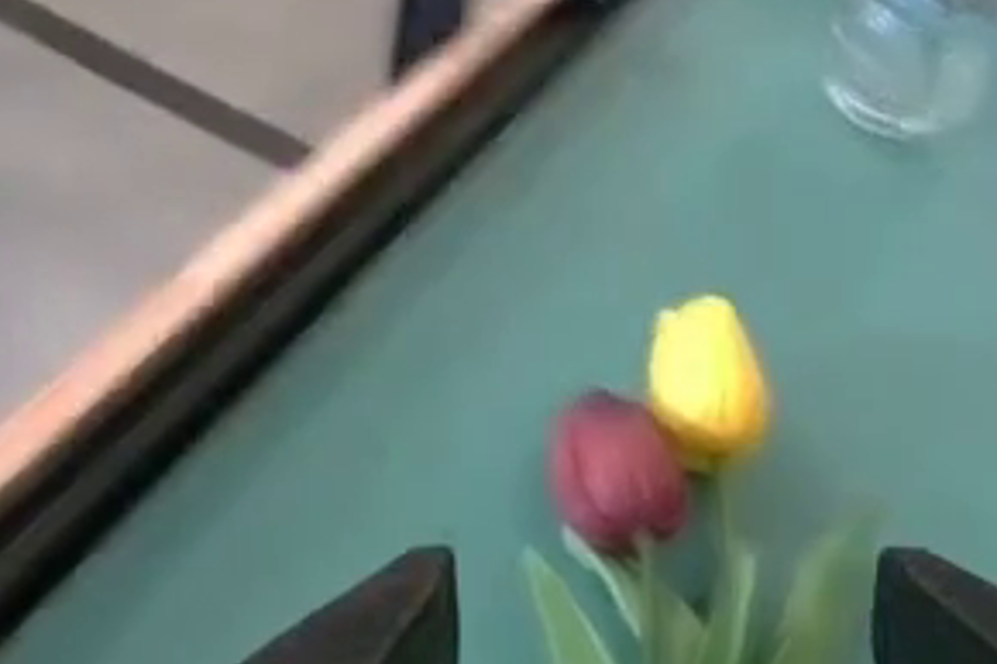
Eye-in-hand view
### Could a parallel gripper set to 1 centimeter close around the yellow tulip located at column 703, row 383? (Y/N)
N

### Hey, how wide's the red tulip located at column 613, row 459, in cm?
3.4 centimeters

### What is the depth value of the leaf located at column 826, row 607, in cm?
28.9 centimeters

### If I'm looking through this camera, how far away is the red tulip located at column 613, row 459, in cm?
28.5 centimeters

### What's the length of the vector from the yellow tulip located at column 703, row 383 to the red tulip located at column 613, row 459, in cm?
3.8 centimeters

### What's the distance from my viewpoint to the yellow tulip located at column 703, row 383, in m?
0.305 meters

